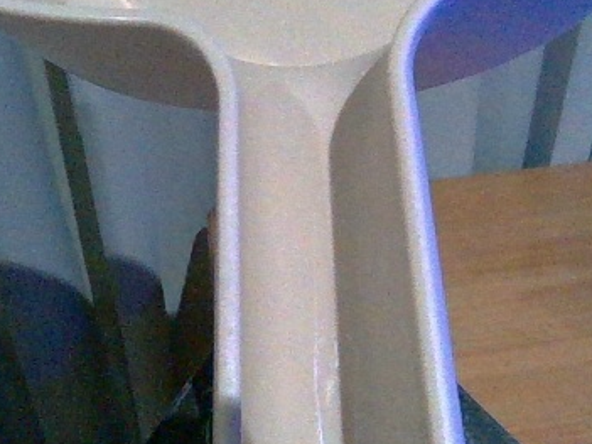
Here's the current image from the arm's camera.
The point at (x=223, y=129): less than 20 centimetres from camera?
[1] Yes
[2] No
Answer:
[1] Yes
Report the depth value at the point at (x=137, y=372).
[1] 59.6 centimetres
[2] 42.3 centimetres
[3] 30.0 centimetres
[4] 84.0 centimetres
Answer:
[4] 84.0 centimetres
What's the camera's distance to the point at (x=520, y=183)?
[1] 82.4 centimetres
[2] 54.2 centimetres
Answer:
[1] 82.4 centimetres
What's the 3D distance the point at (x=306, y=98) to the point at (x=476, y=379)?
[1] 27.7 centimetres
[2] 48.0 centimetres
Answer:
[2] 48.0 centimetres
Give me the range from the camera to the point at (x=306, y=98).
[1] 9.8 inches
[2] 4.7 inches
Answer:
[2] 4.7 inches
